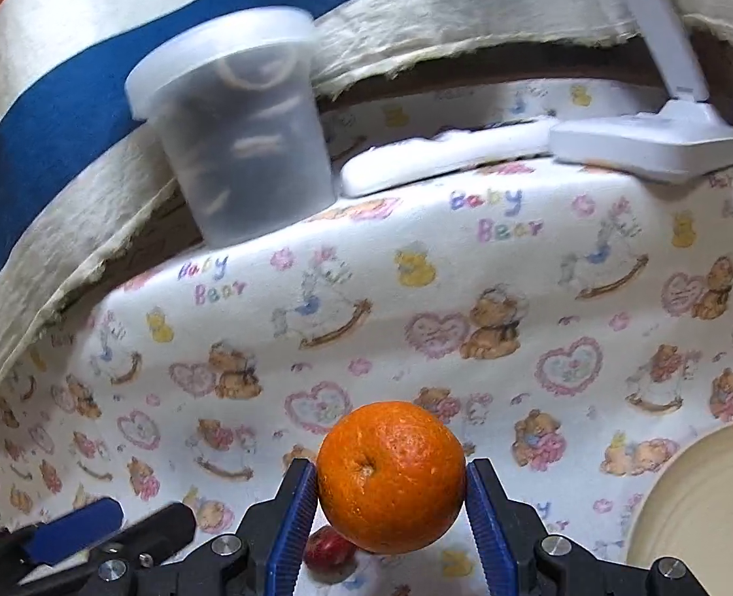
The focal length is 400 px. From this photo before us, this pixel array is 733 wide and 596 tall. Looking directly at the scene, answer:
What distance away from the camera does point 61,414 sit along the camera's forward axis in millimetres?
232

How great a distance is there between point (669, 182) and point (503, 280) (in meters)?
0.093

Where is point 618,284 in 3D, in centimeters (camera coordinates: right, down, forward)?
(11.7, -1.0, 16.2)

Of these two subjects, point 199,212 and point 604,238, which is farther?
point 199,212

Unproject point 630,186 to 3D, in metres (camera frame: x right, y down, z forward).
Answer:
(0.114, -0.054, 0.146)

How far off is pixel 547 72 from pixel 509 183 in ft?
0.485

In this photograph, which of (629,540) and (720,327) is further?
(720,327)

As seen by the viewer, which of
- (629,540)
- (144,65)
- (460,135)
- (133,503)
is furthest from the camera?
(133,503)

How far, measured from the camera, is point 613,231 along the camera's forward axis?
152 millimetres

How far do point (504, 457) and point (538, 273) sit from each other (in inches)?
3.95

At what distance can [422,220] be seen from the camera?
0.164m

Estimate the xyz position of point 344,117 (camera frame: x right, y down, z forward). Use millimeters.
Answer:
(-16, -128, 264)

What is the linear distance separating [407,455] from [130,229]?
18.9 cm

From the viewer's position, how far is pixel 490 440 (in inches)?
7.76

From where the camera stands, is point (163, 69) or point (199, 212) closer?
point (163, 69)

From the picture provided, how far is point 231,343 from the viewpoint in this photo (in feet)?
0.627

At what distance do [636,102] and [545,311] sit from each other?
0.197m

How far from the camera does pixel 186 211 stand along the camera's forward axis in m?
0.258

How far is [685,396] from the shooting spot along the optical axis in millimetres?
176

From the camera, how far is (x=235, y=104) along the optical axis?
162mm

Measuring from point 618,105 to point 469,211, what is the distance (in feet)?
0.605

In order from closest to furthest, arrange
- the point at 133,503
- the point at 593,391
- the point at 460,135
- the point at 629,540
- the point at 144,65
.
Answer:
the point at 629,540 → the point at 144,65 → the point at 593,391 → the point at 460,135 → the point at 133,503

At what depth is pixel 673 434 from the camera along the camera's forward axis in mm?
167
